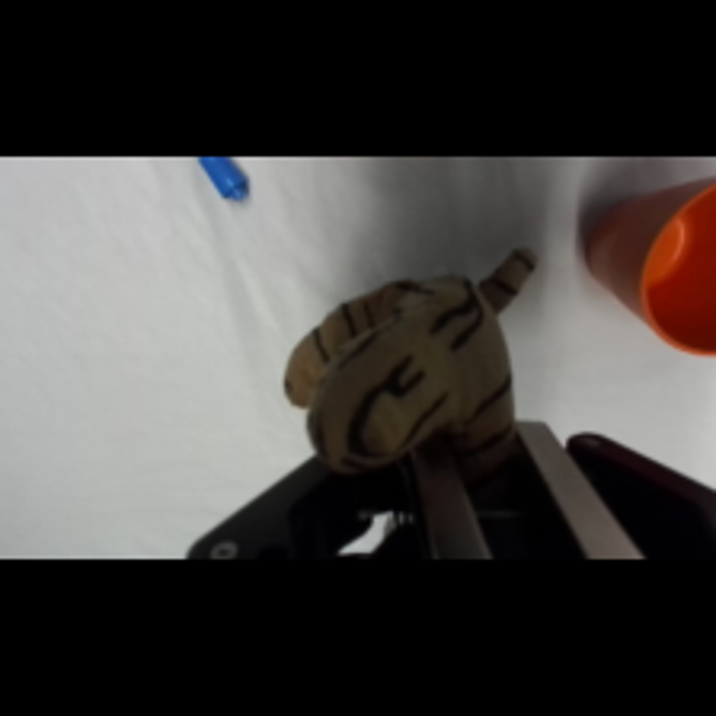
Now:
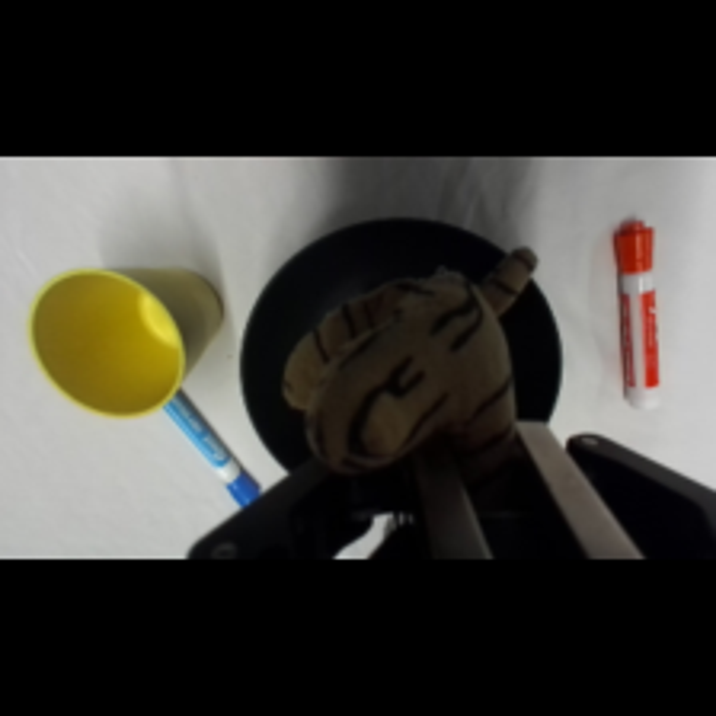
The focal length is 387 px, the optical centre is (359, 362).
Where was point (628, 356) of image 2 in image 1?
out of view
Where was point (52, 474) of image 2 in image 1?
out of view
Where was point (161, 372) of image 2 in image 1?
out of view
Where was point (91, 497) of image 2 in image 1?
[43, 217]
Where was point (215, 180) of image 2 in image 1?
out of view
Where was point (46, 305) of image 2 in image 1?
out of view
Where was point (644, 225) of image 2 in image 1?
out of view
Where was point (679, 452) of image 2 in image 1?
out of view
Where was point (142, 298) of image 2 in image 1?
out of view
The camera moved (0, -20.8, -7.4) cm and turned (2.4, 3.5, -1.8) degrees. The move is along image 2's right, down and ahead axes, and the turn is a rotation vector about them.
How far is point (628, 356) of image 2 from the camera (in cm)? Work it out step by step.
Same point in image 1: out of view, so can't triangulate
Depth ≈ 25.8 cm
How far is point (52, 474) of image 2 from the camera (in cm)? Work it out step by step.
Same point in image 1: out of view, so can't triangulate
Depth ≈ 31.9 cm
